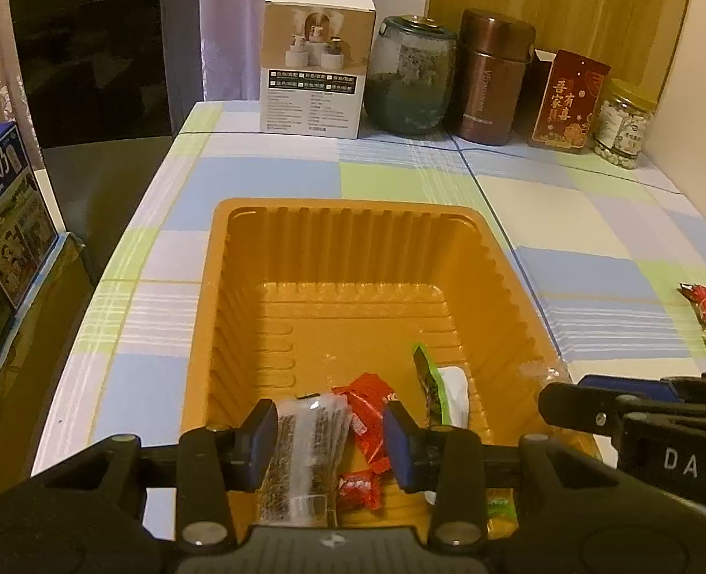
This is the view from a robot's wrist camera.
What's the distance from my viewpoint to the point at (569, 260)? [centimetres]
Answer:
Somewhere near 42.7 centimetres.
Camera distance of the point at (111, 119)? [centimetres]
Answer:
About 68.2 centimetres.
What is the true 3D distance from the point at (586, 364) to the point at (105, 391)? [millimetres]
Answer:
Close to 376 millimetres.
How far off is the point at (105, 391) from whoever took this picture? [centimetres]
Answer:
I'd estimate 25.9 centimetres.
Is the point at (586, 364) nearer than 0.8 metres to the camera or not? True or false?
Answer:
True
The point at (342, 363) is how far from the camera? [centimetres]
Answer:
The point at (342, 363) sits about 30.4 centimetres away.
